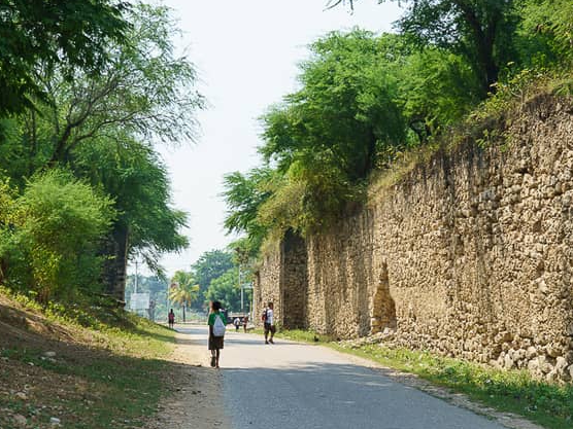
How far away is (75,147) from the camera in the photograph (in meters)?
32.1

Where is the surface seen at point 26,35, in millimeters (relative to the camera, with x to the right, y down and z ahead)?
(-3317, -2314, 10746)

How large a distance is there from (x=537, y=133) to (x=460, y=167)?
151 inches

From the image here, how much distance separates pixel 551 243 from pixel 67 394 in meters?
7.97

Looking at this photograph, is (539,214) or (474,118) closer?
(539,214)

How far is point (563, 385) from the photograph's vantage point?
12102 millimetres

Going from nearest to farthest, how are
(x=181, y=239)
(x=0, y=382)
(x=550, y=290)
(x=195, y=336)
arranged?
(x=0, y=382)
(x=550, y=290)
(x=195, y=336)
(x=181, y=239)

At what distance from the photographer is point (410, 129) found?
92.2 ft

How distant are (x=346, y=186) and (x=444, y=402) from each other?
17.7 metres

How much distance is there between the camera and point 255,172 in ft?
136

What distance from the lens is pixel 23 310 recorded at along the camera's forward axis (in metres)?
18.8

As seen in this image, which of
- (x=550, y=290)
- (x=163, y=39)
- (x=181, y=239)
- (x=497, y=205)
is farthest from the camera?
(x=181, y=239)

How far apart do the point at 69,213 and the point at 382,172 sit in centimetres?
916

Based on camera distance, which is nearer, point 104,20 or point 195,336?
point 104,20

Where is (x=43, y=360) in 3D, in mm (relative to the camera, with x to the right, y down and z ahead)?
(-3599, 2207, 12327)

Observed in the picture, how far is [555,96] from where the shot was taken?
12855 millimetres

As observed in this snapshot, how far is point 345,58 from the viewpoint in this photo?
1170 inches

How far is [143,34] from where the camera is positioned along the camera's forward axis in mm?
28127

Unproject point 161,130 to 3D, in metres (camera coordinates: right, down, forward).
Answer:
(-4.45, -3.05, 29.37)

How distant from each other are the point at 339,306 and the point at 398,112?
7567 mm

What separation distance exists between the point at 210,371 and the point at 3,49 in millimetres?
8839

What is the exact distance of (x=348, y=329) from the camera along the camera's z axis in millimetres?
27883
